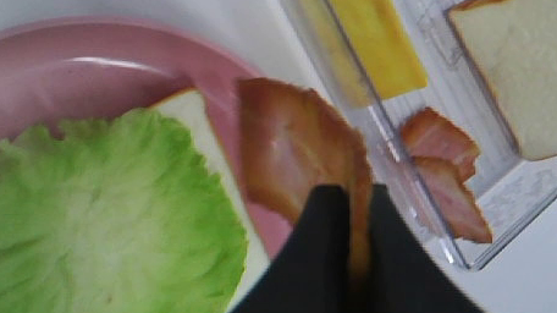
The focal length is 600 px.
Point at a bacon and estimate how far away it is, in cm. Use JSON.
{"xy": [429, 136], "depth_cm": 35.6}
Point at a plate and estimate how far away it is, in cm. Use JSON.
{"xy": [49, 71], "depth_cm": 26.6}
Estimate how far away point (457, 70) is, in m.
0.380
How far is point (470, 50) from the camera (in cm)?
37.9
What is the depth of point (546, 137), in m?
0.366
